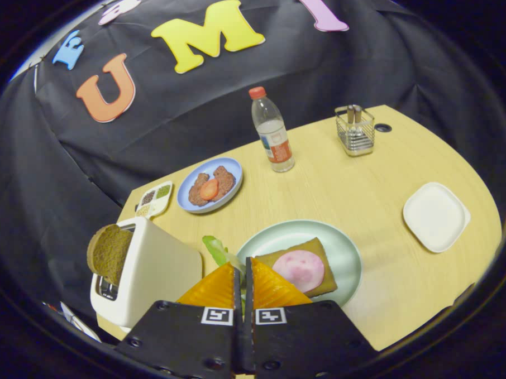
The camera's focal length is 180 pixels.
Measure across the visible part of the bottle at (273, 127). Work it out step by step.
Actual span ~ 6.2 cm
Opposite edges: (258, 134), (284, 123)
Span in the image = sqrt((284 - 258)**2 + (134 - 123)**2) = 28 px
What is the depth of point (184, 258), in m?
0.261
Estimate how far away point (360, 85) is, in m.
0.571
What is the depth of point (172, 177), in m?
0.671
